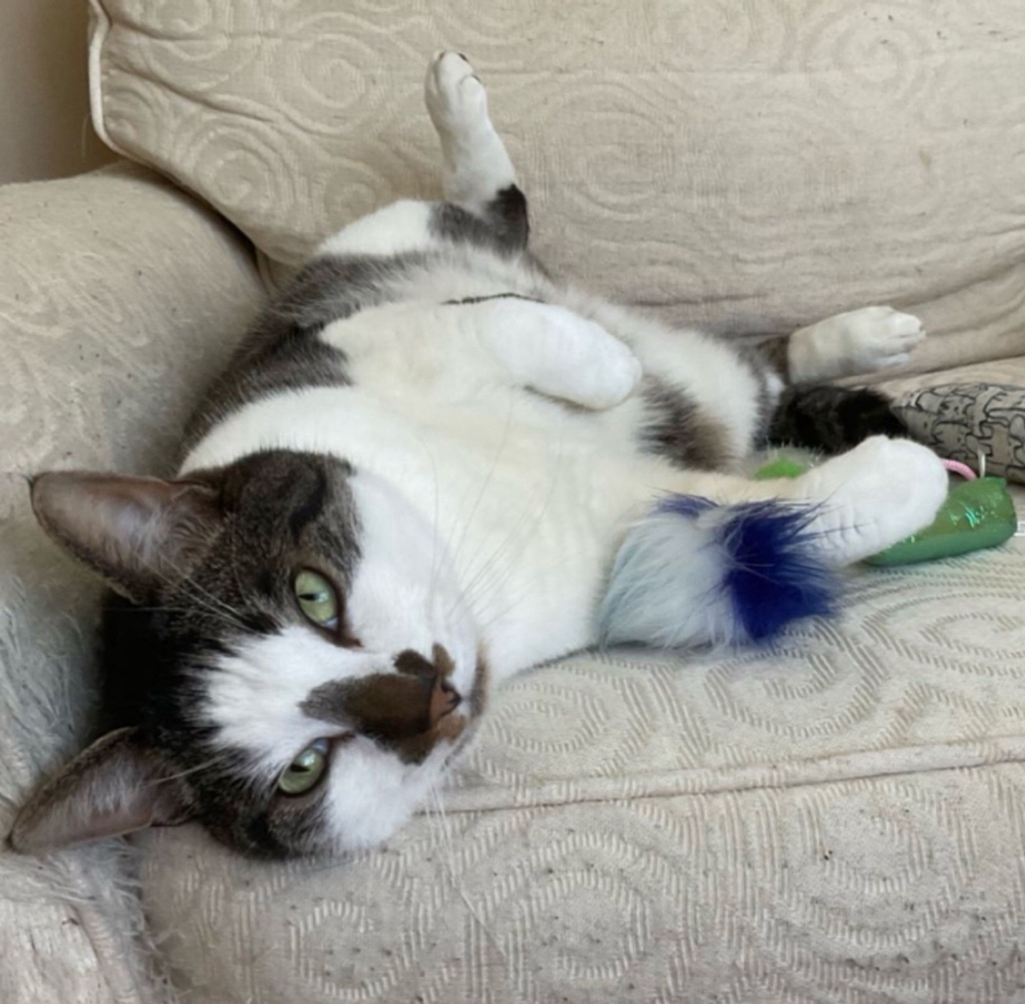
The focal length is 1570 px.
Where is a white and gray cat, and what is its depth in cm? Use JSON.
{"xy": [420, 513], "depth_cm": 63.4}
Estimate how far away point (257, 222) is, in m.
0.862
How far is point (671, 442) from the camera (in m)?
0.756
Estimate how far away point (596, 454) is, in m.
0.704
